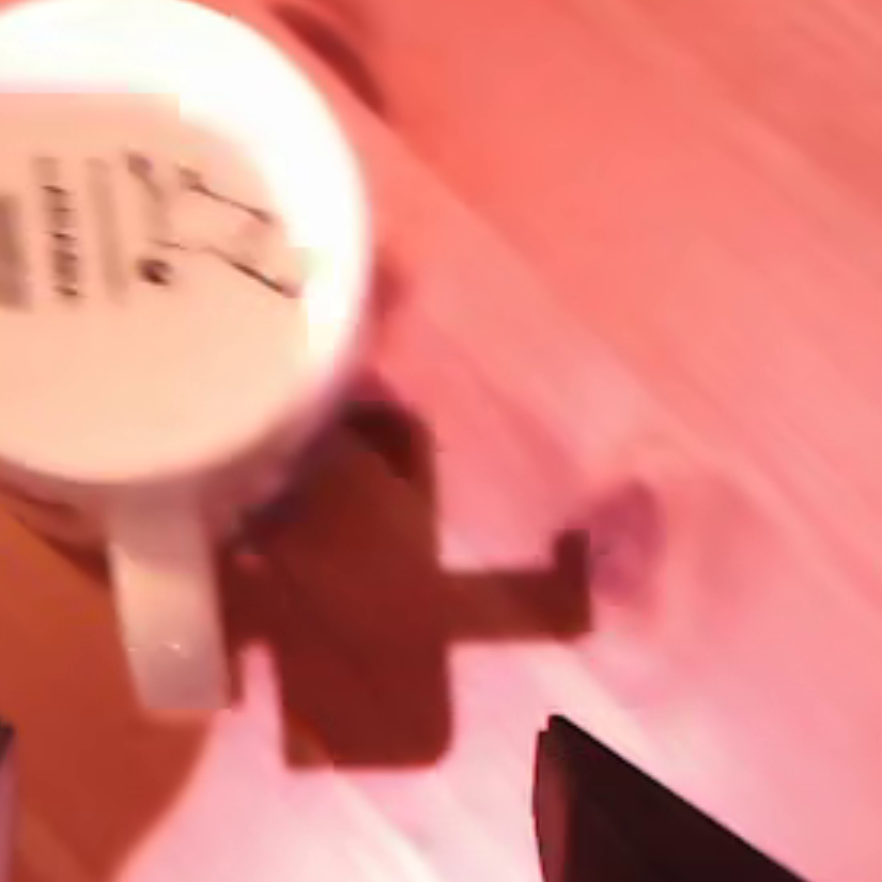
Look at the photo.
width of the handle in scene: 1.5 centimetres
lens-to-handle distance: 21.7 centimetres
